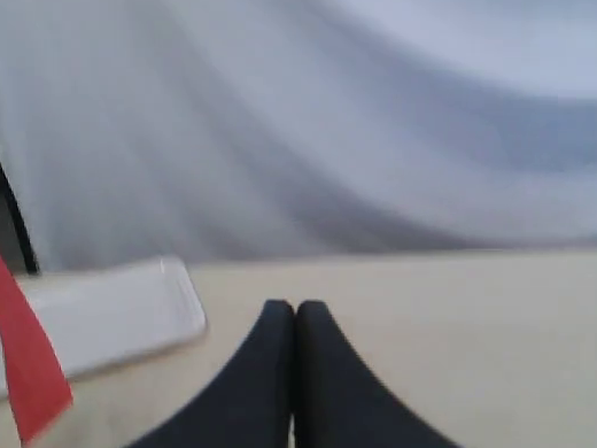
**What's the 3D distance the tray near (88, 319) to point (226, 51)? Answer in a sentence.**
The distance from the tray near (88, 319) to point (226, 51) is 59 centimetres.

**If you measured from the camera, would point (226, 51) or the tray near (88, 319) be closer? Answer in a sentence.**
Point (226, 51) and the tray near (88, 319) differ in depth, and the closer of them is the tray near (88, 319).

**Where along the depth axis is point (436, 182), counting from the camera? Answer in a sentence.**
From the lens, point (436, 182) is about 116 centimetres away.

